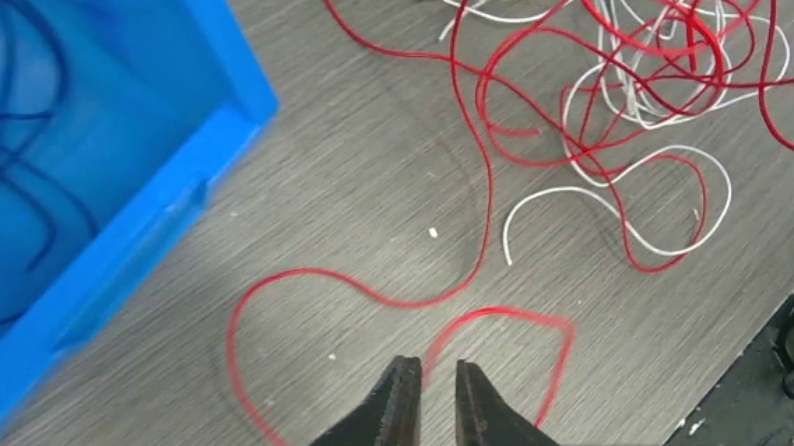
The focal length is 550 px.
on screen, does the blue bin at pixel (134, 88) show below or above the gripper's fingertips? Above
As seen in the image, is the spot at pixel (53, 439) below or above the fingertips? Below
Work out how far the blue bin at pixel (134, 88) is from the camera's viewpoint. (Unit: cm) 22.5
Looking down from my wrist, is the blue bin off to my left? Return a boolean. True
